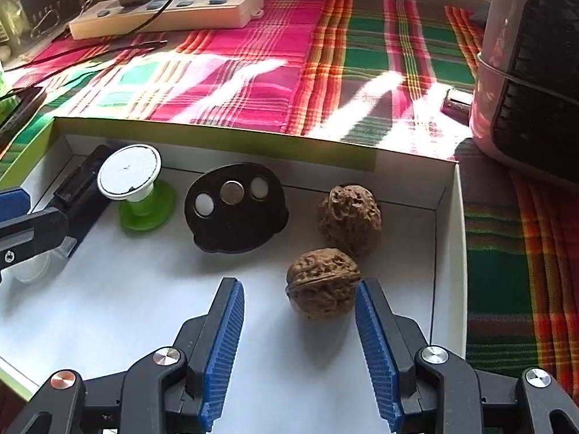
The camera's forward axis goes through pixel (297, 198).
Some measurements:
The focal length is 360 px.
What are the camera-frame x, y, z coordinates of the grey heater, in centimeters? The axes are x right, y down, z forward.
(13.5, -6.1, 12.3)
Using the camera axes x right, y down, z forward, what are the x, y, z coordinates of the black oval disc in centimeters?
(-2.7, 0.4, 15.5)
